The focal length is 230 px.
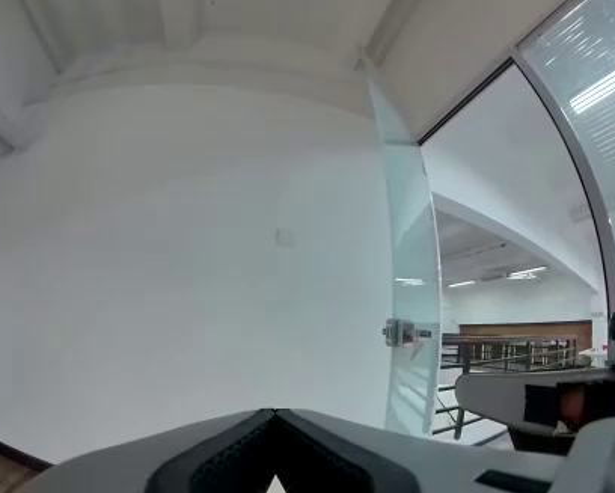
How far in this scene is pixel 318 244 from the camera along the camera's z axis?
1.22 meters

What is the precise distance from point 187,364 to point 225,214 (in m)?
0.75

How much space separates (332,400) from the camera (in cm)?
98.6

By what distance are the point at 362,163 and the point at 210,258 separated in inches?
43.83

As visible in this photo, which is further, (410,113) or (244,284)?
(410,113)

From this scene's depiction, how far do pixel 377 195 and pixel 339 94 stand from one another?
0.77m

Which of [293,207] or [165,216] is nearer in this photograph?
[165,216]

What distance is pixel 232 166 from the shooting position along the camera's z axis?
1205 mm

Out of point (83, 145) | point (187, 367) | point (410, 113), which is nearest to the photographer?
point (187, 367)

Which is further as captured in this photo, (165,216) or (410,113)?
(410,113)

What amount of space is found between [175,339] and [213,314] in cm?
21.3

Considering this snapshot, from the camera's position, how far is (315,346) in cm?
104.7

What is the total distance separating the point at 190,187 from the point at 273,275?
0.63m

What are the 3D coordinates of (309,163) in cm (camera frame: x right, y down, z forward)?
(2.0, -49.1, 136.4)

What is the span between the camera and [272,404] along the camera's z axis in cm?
89.0

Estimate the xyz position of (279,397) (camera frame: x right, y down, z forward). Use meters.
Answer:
(-0.114, 0.704, 0.913)

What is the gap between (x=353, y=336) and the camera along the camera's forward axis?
44.22 inches

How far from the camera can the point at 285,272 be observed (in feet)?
3.65

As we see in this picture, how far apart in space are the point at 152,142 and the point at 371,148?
1368 mm

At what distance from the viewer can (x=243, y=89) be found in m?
1.42

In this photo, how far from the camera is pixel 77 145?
3.159 ft

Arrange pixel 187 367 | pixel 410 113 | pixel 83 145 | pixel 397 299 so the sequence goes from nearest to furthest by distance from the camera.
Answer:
pixel 397 299 → pixel 187 367 → pixel 83 145 → pixel 410 113

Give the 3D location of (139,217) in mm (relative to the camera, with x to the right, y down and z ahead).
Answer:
(-818, -179, 964)
